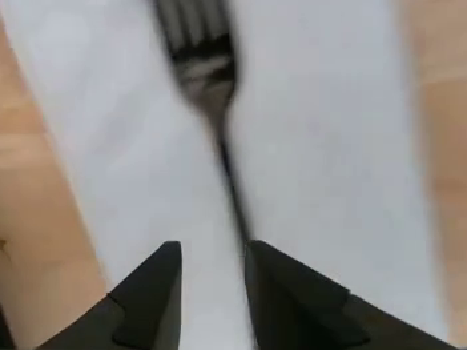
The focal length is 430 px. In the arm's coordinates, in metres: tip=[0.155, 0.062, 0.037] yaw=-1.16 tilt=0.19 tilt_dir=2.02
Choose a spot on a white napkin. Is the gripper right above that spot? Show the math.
White napkin: at (131, 135)
Where the gripper would land: (226, 199)
Offset right in the picture ≈ -0.033 m
Offset up in the picture ≈ 0.021 m
Picture right, in the arm's axes = (cos(yaw), sin(yaw)) = (cos(-1.16), sin(-1.16)) = (0.399, -0.917)
Picture up, in the arm's axes = (-sin(yaw), cos(yaw)) = (0.917, 0.399)
Move = offset right · picture right + offset up · picture up = -0.033 · (0.399, -0.917) + 0.021 · (0.917, 0.399) = (0.006, 0.039) m
Goal = tip + move = (0.155, 0.062) + (0.006, 0.039) = (0.161, 0.101) m
Length of the move = √(0.006² + 0.039²) = 0.039 m
Lined up (within 0.02 m)? 0.039 ≥ 0.02, so no
